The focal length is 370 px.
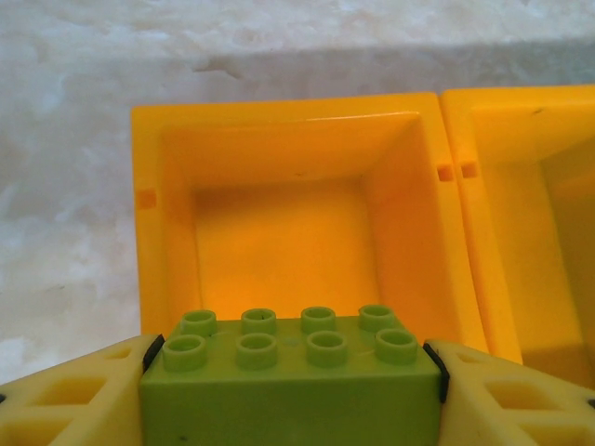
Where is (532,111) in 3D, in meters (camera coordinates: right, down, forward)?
(0.103, -0.049, 0.154)

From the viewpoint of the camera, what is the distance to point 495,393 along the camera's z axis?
6.9 centimetres

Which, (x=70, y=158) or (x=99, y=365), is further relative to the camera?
(x=70, y=158)

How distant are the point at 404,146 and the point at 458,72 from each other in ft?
0.403

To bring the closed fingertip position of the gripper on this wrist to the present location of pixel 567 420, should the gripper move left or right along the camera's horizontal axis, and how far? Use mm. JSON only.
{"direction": "right", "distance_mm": 43}

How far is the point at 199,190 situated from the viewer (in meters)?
0.203

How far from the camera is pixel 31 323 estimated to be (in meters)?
0.186

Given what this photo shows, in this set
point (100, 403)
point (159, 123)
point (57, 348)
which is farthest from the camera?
point (57, 348)

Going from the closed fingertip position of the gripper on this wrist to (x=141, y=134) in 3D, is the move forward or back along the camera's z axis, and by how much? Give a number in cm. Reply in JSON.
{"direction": "forward", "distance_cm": 3.6}

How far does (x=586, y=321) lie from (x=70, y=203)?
11.96 inches

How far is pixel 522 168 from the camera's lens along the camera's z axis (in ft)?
0.755

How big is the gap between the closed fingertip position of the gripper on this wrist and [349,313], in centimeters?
11.4

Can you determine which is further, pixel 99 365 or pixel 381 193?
pixel 381 193

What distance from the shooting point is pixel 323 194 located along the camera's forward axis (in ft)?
0.694

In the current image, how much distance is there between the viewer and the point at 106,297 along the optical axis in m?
0.192

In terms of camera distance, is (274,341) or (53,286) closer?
(274,341)

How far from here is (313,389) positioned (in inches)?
2.76

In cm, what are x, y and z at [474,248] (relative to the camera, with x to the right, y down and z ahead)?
(6.9, 0.8, 13.6)

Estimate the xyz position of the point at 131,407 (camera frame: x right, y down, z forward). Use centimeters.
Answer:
(-3.1, 3.5, 7.0)

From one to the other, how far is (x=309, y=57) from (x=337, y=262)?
0.428ft

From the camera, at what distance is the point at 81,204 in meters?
0.199

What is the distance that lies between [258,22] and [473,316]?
20.9 cm

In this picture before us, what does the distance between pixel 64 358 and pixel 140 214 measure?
11.4 centimetres

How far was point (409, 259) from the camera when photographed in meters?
0.167

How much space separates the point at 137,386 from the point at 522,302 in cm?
22.1

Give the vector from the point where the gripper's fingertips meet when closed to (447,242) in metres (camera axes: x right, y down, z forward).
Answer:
(0.058, -0.028, 0.043)

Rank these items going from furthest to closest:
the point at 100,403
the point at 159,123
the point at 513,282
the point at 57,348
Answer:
the point at 513,282
the point at 57,348
the point at 159,123
the point at 100,403
